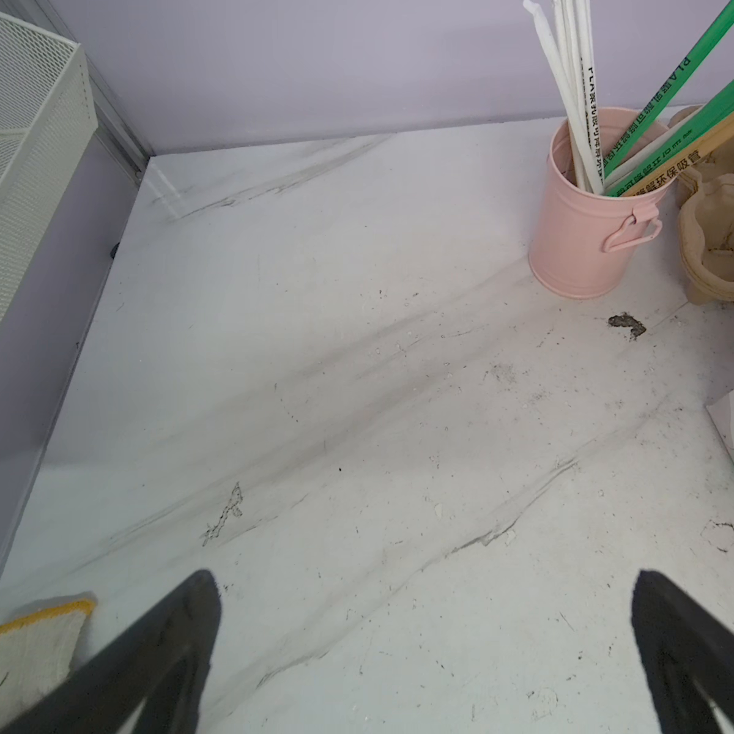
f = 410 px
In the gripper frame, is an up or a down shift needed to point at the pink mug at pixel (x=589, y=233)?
up
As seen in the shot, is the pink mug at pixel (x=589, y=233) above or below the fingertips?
above
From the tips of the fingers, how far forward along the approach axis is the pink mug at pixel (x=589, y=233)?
10.3 in
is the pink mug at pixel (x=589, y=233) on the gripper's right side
yes
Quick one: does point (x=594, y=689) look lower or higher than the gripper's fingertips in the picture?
lower
